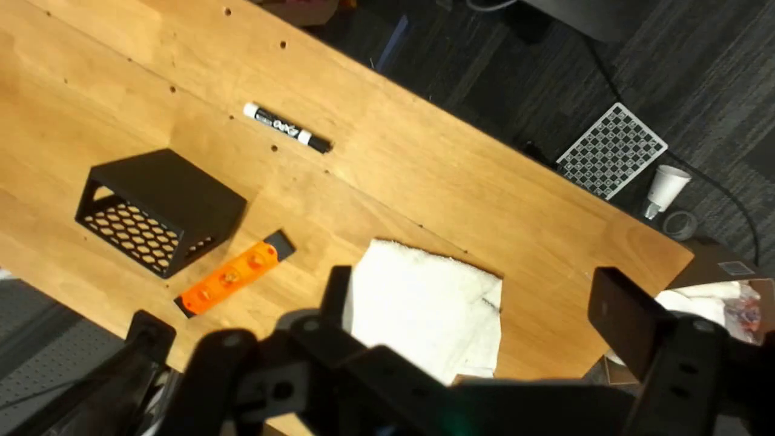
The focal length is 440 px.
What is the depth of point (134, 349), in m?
0.697
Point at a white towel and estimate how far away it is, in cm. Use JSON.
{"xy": [424, 298], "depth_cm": 61.1}
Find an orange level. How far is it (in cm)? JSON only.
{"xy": [257, 261], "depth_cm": 63.5}
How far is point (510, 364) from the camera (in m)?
0.631
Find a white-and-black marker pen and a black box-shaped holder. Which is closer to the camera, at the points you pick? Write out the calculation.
White-and-black marker pen: pixel (257, 112), depth ≈ 57.0 cm
Black box-shaped holder: pixel (168, 214), depth ≈ 51.0 cm
Compare the depths: 51.0 < 57.0
Closer: black box-shaped holder
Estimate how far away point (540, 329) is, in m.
0.605
